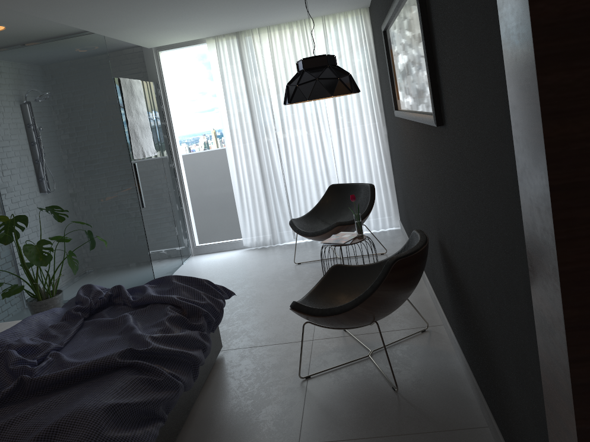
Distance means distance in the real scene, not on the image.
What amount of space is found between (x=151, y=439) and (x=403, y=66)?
2.51m

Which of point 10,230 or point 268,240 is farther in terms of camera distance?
point 268,240

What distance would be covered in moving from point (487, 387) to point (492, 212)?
100 centimetres

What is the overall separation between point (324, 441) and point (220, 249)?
4051 mm

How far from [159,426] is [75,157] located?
11.5ft

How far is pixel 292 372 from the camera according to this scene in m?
3.17

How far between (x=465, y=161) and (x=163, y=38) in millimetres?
4215

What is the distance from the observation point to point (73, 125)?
4.96 metres

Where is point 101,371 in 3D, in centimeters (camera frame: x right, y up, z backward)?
(-85, -66, -236)

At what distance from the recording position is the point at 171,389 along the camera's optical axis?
2.37m

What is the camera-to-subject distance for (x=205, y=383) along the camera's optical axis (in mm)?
3230

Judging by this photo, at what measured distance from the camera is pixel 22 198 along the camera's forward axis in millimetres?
5169

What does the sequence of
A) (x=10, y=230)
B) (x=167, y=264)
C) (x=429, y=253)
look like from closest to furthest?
1. (x=429, y=253)
2. (x=10, y=230)
3. (x=167, y=264)

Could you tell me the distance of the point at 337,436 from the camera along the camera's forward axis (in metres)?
2.52

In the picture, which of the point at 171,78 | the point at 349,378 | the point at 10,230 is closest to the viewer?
the point at 349,378

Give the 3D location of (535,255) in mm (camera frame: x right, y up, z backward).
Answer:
(298, -43, -658)

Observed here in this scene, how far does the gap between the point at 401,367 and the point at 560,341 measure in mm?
2510

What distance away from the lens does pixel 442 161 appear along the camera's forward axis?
8.16ft

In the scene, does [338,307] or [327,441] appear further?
[338,307]

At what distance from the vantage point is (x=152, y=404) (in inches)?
88.0

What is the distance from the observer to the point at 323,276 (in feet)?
11.4

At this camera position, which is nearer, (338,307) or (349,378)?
(338,307)

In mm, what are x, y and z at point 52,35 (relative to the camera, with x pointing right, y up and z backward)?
(-2209, 1690, -4640)
